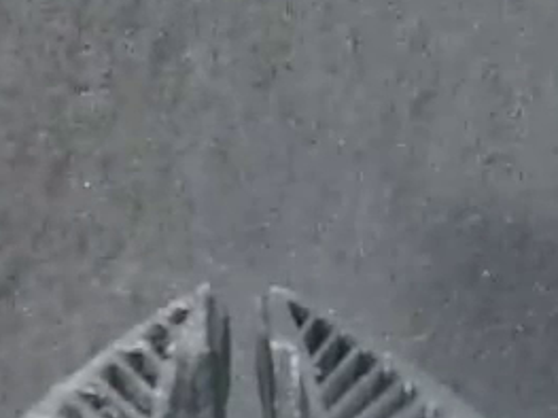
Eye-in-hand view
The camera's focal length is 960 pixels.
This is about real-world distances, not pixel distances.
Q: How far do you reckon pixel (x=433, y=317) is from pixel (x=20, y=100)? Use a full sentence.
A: A straight line from pixel (x=433, y=317) to pixel (x=20, y=100) would be 9.1 centimetres long.
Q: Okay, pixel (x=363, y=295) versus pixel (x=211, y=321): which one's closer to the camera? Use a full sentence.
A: Depth-wise, of pixel (x=363, y=295) and pixel (x=211, y=321), the nearer is pixel (x=211, y=321).
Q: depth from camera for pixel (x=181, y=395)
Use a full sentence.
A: Pixel (x=181, y=395) lies at roughly 11.6 centimetres from the camera.
